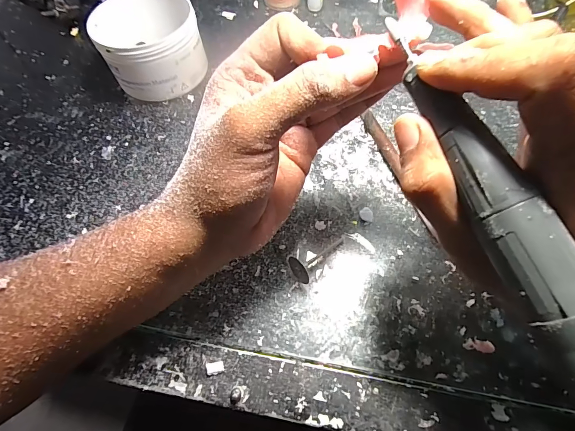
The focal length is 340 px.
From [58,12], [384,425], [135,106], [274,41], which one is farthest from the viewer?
[58,12]

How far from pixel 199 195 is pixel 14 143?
0.27m

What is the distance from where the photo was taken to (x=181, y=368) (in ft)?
0.73

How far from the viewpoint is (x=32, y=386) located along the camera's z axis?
0.19 m

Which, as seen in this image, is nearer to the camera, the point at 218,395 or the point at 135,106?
the point at 218,395

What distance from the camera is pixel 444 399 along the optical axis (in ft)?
0.67

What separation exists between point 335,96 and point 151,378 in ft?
0.66

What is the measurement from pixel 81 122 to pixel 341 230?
0.27 meters

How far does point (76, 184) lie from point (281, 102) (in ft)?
0.75

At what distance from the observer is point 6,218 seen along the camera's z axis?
285mm

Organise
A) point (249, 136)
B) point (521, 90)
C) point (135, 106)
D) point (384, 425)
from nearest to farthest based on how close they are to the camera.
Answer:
point (521, 90) < point (249, 136) < point (384, 425) < point (135, 106)

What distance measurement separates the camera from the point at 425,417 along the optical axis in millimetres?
199

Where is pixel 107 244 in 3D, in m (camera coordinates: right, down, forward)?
(-0.090, 0.014, 0.176)

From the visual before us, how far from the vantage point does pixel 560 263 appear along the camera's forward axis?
0.11m

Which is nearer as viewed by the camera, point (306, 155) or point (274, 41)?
point (274, 41)

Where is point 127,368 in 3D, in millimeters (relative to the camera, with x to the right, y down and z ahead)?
(-102, 97, 226)

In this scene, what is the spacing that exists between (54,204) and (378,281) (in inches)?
10.37

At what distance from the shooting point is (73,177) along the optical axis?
29.9cm

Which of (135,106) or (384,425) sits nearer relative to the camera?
(384,425)

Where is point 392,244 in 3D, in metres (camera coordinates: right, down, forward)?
(0.079, 0.021, 0.252)

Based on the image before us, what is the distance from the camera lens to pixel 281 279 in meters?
0.24

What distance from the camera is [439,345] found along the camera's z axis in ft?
0.71

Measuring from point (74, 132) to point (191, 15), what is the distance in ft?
0.50
